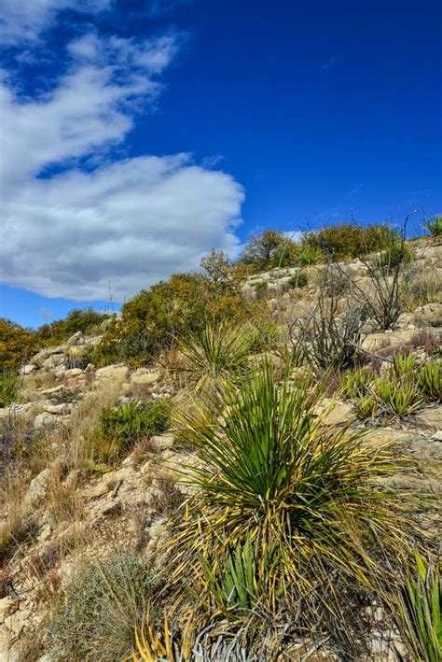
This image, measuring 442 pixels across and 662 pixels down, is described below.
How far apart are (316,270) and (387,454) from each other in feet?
34.8

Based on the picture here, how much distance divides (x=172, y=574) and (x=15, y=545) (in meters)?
1.99

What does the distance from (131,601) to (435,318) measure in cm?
810

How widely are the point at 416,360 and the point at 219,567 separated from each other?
14.9ft

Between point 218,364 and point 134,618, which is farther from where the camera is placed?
point 218,364

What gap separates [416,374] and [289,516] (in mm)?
3298

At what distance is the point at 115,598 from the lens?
2395 mm

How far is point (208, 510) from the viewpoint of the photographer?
2.90 metres

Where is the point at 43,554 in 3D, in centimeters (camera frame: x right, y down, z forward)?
(-157, 197, 340)

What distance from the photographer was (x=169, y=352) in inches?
354

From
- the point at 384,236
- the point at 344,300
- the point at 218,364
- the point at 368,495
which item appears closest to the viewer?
the point at 368,495

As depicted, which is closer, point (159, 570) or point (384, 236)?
point (159, 570)

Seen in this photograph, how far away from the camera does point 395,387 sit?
15.0 ft

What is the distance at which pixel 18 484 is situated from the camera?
439cm

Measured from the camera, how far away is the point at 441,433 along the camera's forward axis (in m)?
3.86

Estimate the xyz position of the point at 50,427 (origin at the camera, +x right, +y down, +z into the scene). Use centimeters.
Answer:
(-282, 159, 636)

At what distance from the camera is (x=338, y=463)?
2.83 metres

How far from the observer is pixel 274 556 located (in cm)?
245

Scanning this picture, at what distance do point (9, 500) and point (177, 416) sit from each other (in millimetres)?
1977

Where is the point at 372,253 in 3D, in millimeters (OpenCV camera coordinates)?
(5888, -3007, 14914)

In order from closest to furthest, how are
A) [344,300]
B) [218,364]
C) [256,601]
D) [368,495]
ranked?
[256,601] → [368,495] → [218,364] → [344,300]

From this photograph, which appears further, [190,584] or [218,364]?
[218,364]

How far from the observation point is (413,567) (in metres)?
2.19
